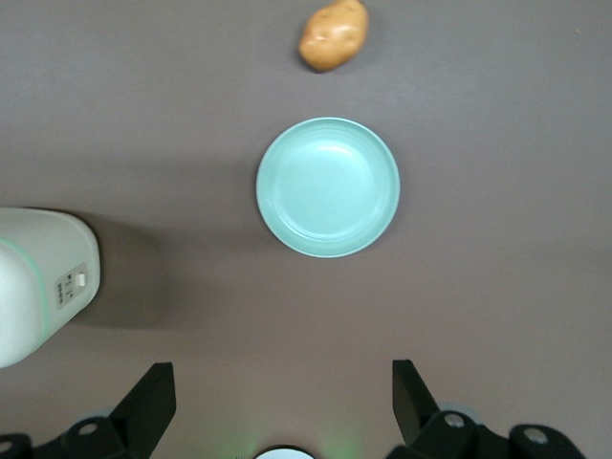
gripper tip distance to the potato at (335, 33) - 16 in.
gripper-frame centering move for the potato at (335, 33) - Right by 1 in, then up by 10 in.
